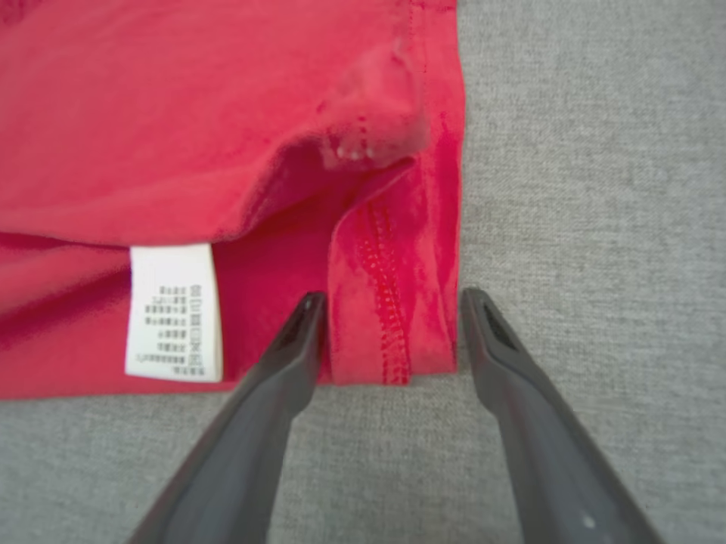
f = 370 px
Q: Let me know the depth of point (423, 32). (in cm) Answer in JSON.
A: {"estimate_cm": 13.4}
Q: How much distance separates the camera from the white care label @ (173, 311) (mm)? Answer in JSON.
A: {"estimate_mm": 91}
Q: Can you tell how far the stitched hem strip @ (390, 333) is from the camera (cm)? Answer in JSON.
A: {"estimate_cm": 9.6}
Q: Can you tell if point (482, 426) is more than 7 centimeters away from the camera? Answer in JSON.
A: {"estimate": true}
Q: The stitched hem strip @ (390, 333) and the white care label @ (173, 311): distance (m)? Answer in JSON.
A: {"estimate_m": 0.053}
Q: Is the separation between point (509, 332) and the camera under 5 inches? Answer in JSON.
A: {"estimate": true}
